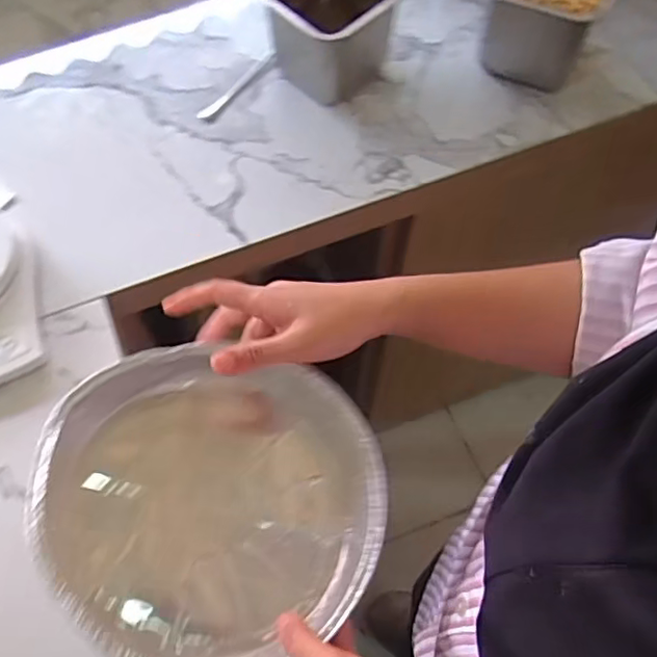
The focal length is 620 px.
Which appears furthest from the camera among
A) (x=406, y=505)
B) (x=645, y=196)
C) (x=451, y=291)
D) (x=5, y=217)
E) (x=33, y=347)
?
(x=406, y=505)

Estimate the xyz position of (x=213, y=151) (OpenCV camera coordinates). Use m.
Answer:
(-0.121, -0.180, 0.660)

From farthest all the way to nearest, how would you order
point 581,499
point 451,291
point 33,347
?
1. point 33,347
2. point 451,291
3. point 581,499

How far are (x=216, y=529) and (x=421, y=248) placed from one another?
538 mm

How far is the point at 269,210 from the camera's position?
618 millimetres

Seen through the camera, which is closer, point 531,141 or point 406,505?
point 531,141

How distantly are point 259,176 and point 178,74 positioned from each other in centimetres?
17.2

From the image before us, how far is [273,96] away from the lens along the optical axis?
69.3 centimetres

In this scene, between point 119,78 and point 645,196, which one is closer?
point 119,78

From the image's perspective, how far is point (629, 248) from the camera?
1.418ft

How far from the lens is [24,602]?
0.445 m

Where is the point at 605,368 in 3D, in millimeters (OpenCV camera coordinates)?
(116, 18, 273)

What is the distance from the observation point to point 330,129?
668mm

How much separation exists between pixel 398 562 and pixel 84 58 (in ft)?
3.260

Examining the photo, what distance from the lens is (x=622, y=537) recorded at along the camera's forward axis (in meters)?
0.221

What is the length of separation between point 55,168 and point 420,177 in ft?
1.210

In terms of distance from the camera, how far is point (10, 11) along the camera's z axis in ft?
2.513

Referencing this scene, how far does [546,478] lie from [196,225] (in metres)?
0.452

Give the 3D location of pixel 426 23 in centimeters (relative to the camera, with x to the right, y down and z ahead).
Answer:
(10.2, -32.4, 72.7)

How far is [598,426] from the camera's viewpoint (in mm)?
257

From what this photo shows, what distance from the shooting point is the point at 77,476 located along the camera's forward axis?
0.412 metres

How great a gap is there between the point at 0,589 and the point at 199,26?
0.622 metres

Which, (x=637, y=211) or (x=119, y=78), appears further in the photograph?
(x=637, y=211)
